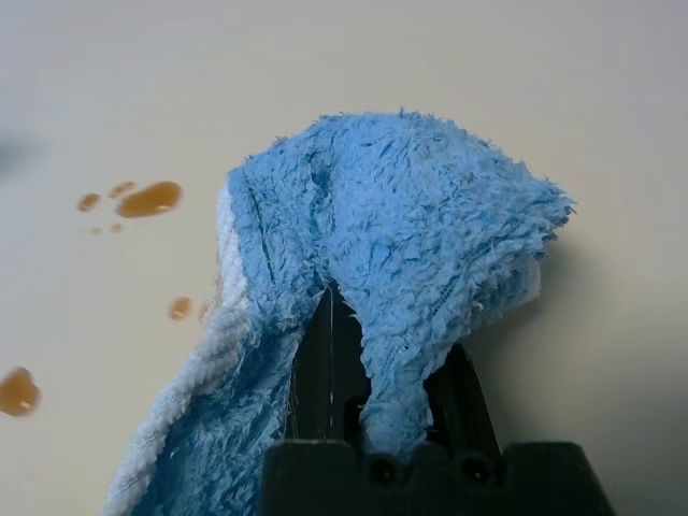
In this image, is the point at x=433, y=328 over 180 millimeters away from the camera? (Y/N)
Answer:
N
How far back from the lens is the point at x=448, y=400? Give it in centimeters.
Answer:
7.8 centimeters
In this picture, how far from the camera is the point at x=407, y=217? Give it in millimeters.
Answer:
89 millimeters
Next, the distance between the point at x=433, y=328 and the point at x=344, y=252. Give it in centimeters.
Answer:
2.6 centimeters
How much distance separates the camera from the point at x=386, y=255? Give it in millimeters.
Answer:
88 millimeters
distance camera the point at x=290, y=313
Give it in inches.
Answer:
3.9 inches
